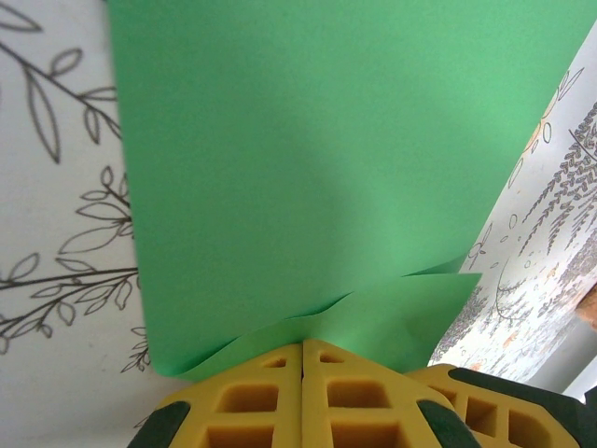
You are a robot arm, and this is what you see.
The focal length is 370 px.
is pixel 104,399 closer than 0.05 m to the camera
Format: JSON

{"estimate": false}

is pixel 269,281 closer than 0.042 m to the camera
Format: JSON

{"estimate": false}

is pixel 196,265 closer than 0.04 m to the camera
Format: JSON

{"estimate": false}

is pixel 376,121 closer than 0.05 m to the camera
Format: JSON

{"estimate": false}

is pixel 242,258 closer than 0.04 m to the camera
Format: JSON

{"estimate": false}

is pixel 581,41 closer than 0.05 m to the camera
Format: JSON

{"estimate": false}

